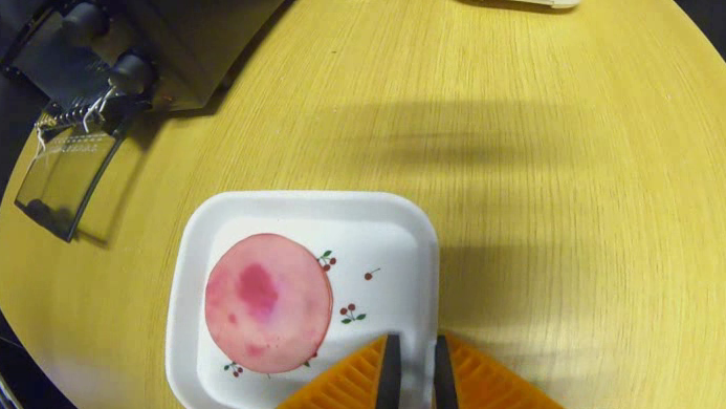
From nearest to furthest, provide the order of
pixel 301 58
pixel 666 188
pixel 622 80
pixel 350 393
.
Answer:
pixel 350 393
pixel 666 188
pixel 622 80
pixel 301 58

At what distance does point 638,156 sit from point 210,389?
0.319m

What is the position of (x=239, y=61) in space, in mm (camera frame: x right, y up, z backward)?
(-128, 159, -298)

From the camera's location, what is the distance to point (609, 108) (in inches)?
7.11

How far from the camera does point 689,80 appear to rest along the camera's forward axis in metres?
0.170

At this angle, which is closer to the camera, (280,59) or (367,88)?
(367,88)

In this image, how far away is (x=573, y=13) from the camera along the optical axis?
226 millimetres

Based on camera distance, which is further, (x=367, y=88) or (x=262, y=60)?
(x=262, y=60)

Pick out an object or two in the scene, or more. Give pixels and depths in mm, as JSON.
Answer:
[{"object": "white square plate", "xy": [391, 231], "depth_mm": 184}]

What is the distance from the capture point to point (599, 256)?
0.488 feet

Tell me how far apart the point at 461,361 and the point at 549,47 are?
25.7 cm

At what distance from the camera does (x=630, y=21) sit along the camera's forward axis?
20.9 centimetres

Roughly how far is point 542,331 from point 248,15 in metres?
0.354

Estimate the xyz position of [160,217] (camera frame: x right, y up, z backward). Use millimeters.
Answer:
(-164, -12, -242)

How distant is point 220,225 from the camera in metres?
0.214

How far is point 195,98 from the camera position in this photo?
24.0 cm

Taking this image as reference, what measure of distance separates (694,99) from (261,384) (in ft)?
1.267

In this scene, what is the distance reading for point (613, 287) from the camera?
140 mm
